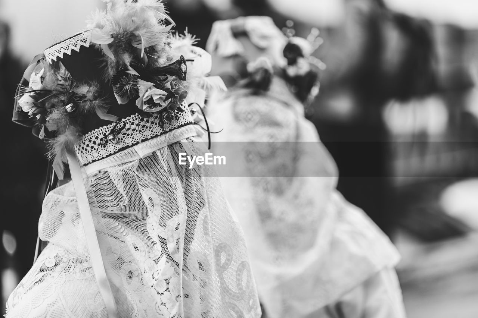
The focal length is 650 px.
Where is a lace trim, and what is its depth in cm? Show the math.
Pixel: (126, 135)
Edges: (76, 151), (190, 115)
Apparent span = √((190 − 76)² + (151 − 115)²) = 120 px
Physical span ≈ 16.5 cm
Distance = focal length × physical span ÷ apparent span = 650 × 16.5 ÷ 120 = 89.4 cm
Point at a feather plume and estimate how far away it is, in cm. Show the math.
Pixel: (63, 148)
Edges: (55, 172), (73, 125)
Apparent span = √((73 − 55)² + (172 − 125)²) = 50 px
Physical span ≈ 6.8 cm
Distance = focal length × physical span ÷ apparent span = 650 × 6.8 ÷ 50 = 88.4 cm
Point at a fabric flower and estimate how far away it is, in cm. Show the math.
Pixel: (152, 100)
Edges: (137, 106), (167, 93)
Apparent span = √((167 − 137)² + (106 − 93)²) = 33 px
Physical span ≈ 4.3 cm
Distance = focal length × physical span ÷ apparent span = 650 × 4.3 ÷ 33 = 84.7 cm
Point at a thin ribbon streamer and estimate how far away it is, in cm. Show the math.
Pixel: (207, 125)
Edges: (195, 103), (210, 149)
Apparent span = √((210 − 195)² + (149 − 103)²) = 48 px
Physical span ≈ 7.4 cm
Distance = focal length × physical span ÷ apparent span = 650 × 7.4 ÷ 48 = 100.2 cm
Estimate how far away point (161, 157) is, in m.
0.902
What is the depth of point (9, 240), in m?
1.372
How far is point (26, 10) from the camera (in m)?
1.350
